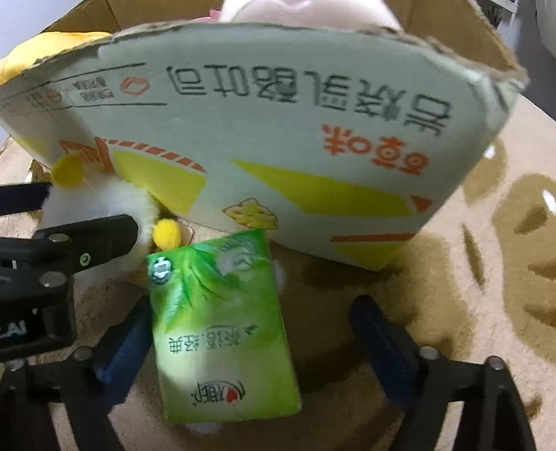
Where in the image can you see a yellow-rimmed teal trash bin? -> Not visible
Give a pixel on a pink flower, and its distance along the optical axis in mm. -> Not visible
